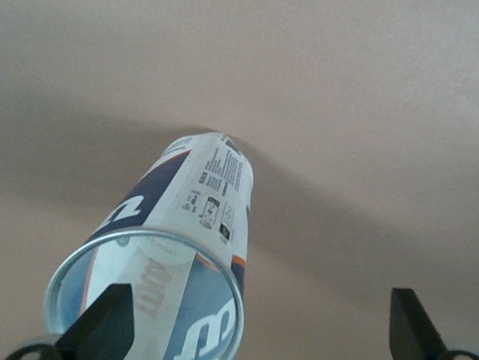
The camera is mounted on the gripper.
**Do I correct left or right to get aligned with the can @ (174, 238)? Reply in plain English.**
Measured against the claw, the can @ (174, 238) lies left.

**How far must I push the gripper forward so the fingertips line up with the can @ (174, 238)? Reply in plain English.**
Looking down the gripper's axis, the fingertips are behind the can @ (174, 238) by 0.025 meters.

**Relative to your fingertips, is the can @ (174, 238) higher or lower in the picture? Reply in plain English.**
The can @ (174, 238) is higher in the picture.

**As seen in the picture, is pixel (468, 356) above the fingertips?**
No.

